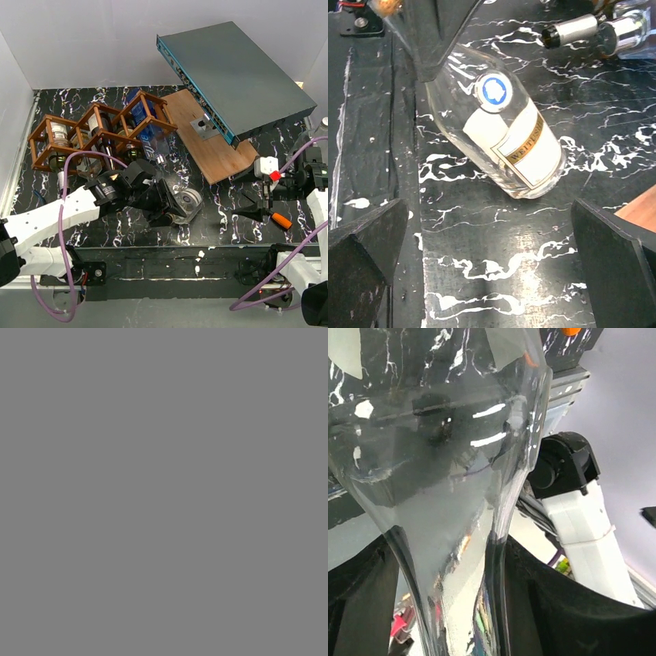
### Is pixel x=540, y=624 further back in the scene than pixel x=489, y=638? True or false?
False

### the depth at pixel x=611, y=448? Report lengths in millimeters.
About 681 mm

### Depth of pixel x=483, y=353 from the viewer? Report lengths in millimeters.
About 97 mm

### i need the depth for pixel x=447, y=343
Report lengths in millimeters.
About 93 mm

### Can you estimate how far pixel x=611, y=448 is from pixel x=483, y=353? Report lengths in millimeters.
About 631 mm

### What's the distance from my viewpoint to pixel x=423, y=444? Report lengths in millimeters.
About 94 mm

